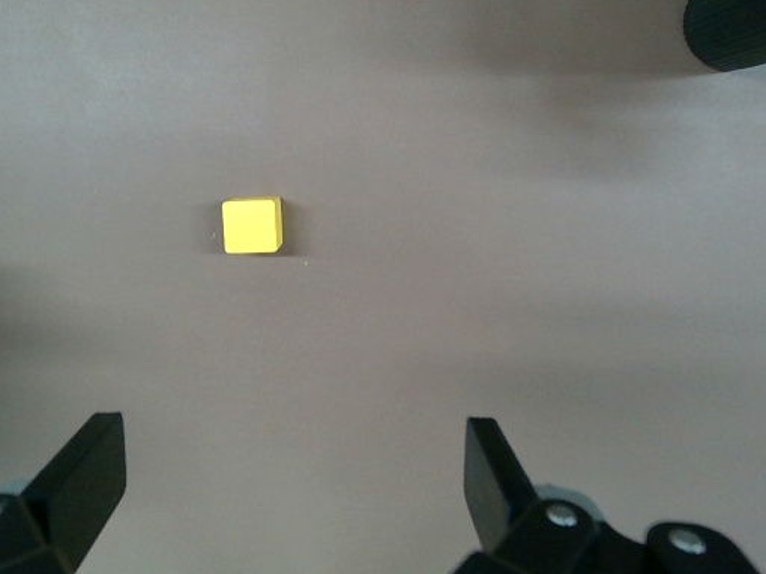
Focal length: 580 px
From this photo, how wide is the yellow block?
Roughly 5.4 centimeters
